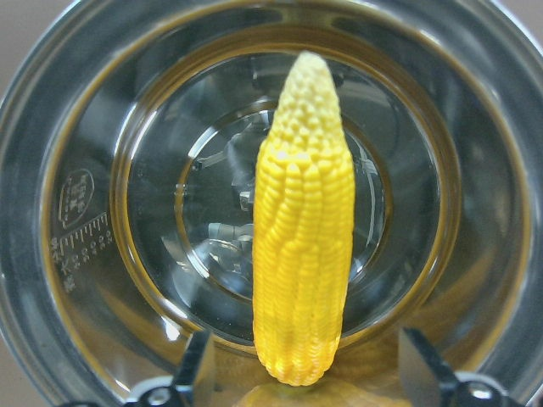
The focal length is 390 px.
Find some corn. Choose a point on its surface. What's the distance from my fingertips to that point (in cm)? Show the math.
Where the fingertips would meet: pixel (304, 345), depth ≈ 16.0 cm
Corn: pixel (304, 190), depth ≈ 15.7 cm
Forward = object depth − fingertip depth = 15.7 − 16.0 = -0.3 cm
Right of the fingertips ≈ 0.0 cm
Down from the fingertips ≈ -6.4 cm
Distance = √(forward² + right² + down²) = √((-0.3)² + 0.0² + (-6.4)²) = 6.4 cm
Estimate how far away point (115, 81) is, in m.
0.17
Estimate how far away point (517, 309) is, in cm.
16.6
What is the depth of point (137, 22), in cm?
14.2
